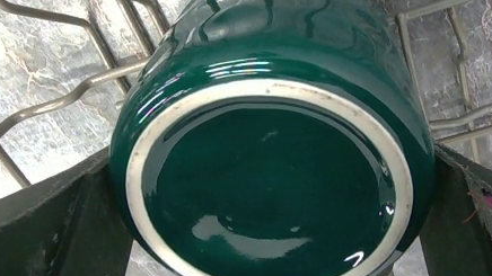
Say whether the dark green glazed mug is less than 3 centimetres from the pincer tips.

No.

